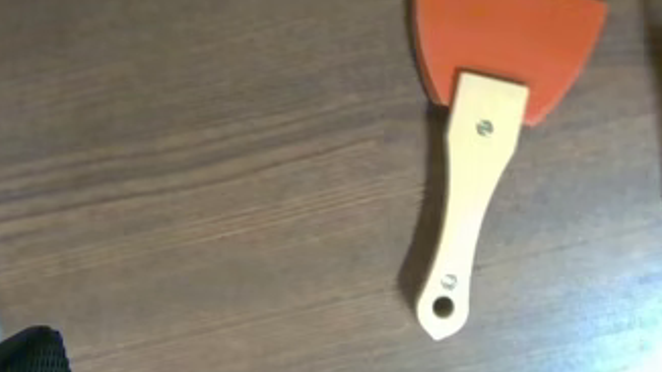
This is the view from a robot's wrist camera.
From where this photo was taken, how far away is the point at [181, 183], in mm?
~341 millimeters
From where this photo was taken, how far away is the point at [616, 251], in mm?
~333 millimeters
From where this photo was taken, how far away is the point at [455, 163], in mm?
~317 millimeters
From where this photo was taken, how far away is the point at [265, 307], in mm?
~344 millimeters
